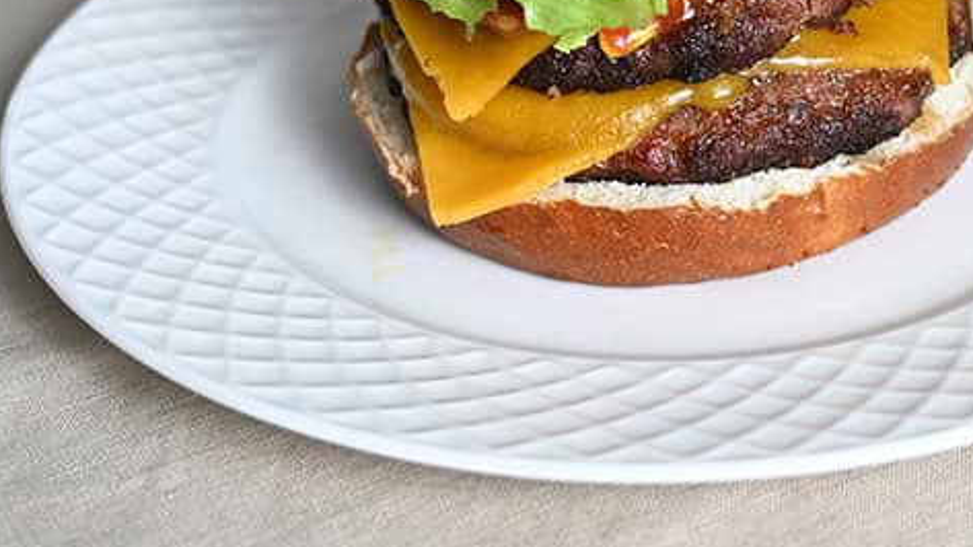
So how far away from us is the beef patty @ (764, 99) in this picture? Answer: ~0.604 m
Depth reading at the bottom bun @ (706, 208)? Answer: ~0.593 m
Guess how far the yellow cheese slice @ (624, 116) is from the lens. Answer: ~0.600 m
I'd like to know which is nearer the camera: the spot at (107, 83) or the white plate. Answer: The white plate
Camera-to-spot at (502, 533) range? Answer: ~0.534 m
